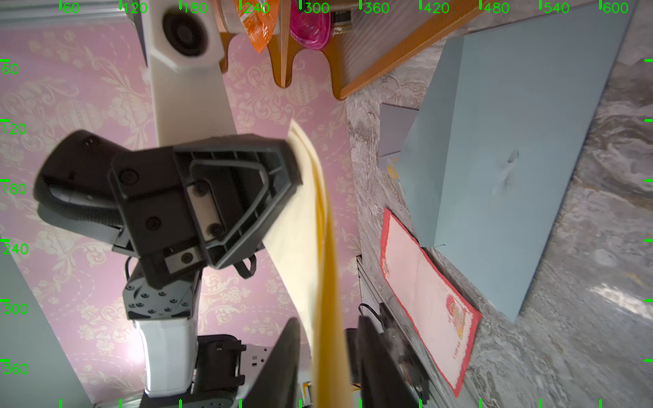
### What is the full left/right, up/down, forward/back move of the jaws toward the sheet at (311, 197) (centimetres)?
0.6 centimeters to the left, 5.2 centimeters up, 1.0 centimeters forward

